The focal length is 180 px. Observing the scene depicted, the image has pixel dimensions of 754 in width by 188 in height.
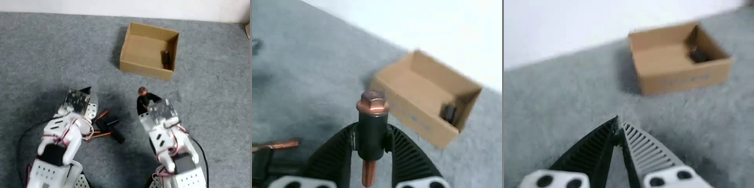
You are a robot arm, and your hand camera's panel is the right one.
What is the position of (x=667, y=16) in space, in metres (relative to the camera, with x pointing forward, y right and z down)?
(0.466, 0.102, -0.202)

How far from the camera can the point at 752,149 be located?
0.223 meters

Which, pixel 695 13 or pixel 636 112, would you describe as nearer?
pixel 636 112

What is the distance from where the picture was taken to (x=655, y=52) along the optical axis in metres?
0.402

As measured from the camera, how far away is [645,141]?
102mm

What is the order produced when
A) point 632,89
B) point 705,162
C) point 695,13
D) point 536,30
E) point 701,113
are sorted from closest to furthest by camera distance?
1. point 705,162
2. point 701,113
3. point 632,89
4. point 536,30
5. point 695,13

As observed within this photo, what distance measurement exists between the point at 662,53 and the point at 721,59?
12.9cm

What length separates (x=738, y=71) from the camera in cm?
32.6

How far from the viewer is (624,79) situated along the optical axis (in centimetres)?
35.0

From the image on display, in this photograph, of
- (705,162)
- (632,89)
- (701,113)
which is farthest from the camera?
(632,89)

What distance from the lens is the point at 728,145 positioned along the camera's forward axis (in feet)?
0.757

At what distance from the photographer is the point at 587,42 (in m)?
0.443

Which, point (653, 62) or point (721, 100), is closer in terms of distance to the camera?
point (721, 100)

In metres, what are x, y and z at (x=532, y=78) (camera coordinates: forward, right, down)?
(0.392, -0.214, -0.034)

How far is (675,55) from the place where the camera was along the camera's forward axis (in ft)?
1.256

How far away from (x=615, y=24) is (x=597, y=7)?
0.058 meters

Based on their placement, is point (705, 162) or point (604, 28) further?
point (604, 28)

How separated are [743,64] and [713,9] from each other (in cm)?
23.7

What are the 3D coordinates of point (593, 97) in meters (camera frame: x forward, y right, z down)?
(0.326, -0.066, 0.007)

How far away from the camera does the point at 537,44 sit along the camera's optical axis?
0.410 metres

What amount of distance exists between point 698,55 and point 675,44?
8.5cm

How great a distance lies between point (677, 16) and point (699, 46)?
145mm

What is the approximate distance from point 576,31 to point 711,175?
389mm
